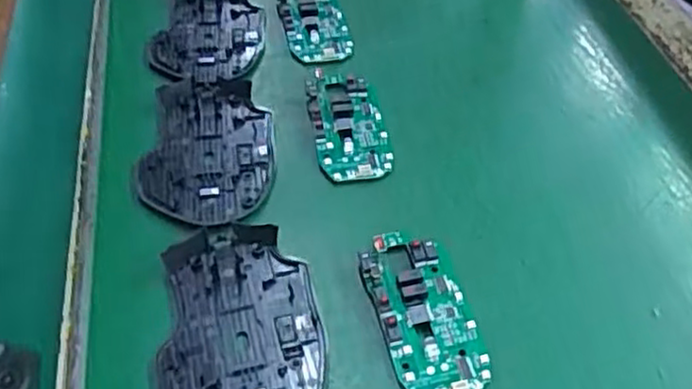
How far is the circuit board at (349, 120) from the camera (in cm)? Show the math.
Edges: (339, 74), (360, 182)
Real span ≈ 7.0 cm
Apparent span = √((360 - 339)² + (182 - 74)²) = 110 px
Focal length ≈ 700 px
Depth = focal length · real span / apparent span = 700 · 7.0 / 110 = 44.5 cm
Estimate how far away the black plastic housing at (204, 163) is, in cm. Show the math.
Edges: (204, 86), (204, 227)
Real span ≈ 8.5 cm
Apparent span = 227 - 86 = 141 px
Depth = focal length · real span / apparent span = 700 · 8.5 / 141 = 42.2 cm
